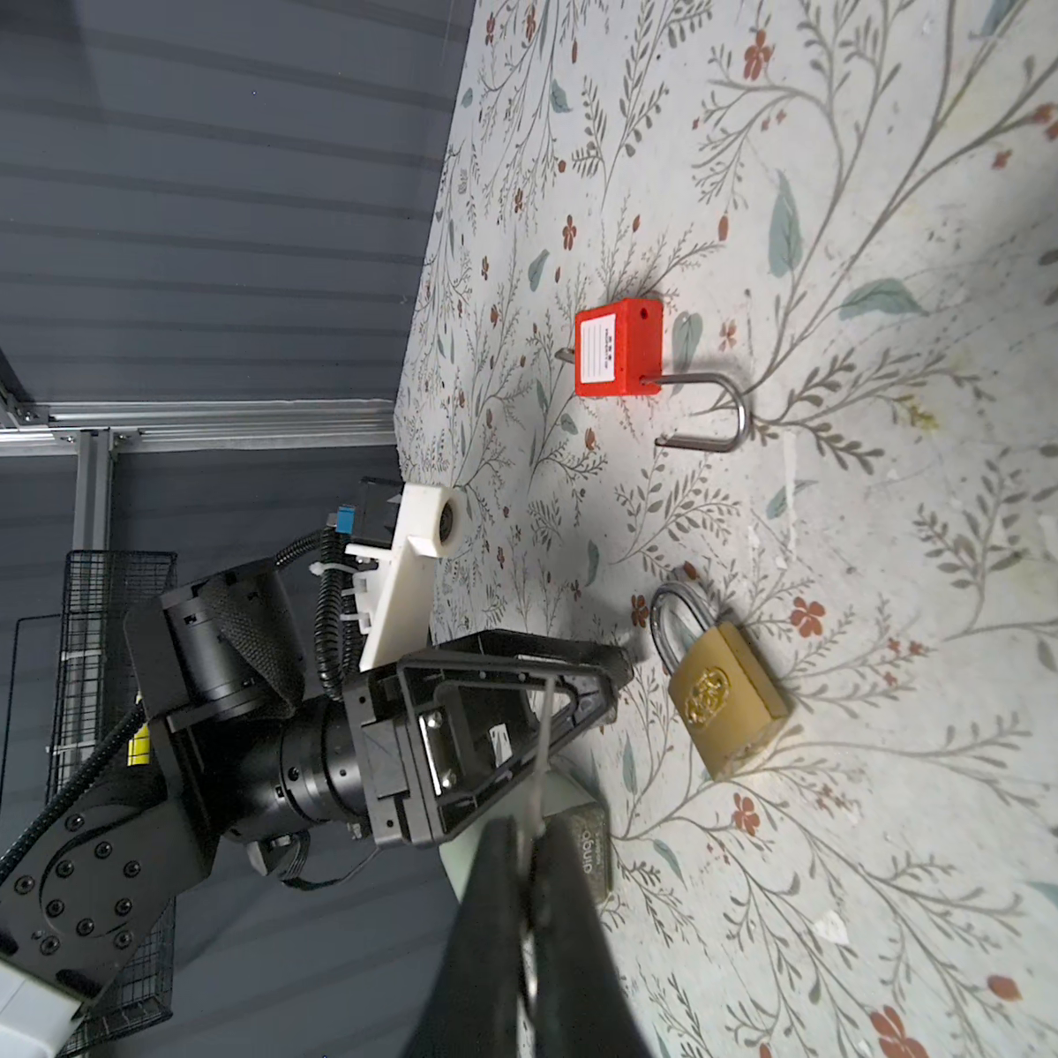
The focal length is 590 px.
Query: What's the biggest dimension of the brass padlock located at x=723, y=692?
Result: 3.1 inches.
